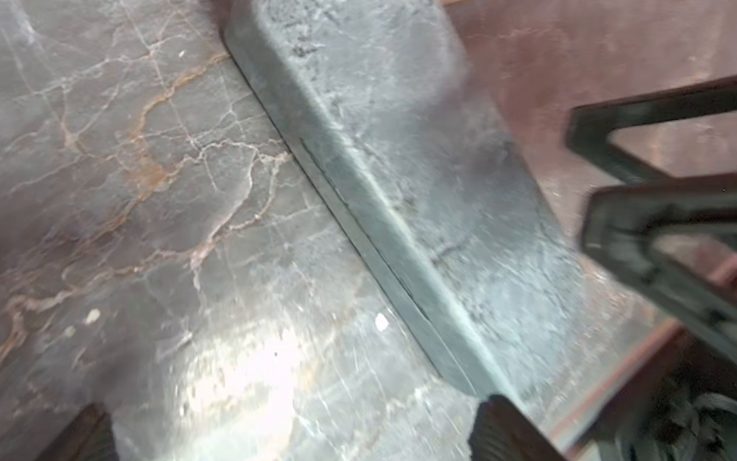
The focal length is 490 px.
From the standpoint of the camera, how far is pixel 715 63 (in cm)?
38.3

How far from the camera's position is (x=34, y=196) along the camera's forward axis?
120 millimetres

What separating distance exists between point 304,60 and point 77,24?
6.6cm

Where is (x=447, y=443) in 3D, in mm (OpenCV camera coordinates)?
(29, 76, 215)

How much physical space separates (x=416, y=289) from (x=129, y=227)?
0.308 ft

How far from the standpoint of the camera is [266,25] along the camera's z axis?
126 mm

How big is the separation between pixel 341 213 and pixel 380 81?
0.148 ft

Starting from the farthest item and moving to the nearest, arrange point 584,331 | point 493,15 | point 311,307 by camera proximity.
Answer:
point 584,331 → point 493,15 → point 311,307

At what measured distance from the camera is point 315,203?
176 millimetres

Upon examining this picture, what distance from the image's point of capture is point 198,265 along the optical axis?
0.15m

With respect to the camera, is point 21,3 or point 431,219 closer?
point 21,3

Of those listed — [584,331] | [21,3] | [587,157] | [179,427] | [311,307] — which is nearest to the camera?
[21,3]

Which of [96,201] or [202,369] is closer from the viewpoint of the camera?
[96,201]

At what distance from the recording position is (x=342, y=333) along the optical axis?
0.18 meters

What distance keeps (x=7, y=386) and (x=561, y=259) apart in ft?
0.61

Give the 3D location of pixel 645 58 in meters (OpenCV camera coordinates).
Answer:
(0.171, -0.103, 0.323)

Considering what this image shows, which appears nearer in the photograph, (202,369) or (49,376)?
(49,376)

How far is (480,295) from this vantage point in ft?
0.58

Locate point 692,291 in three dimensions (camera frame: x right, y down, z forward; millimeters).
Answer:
(68, 11, 120)

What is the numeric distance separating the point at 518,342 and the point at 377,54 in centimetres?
10.5

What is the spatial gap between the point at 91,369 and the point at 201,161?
0.06 m

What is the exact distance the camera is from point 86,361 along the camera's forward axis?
13.0 centimetres

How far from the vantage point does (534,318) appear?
0.633 feet
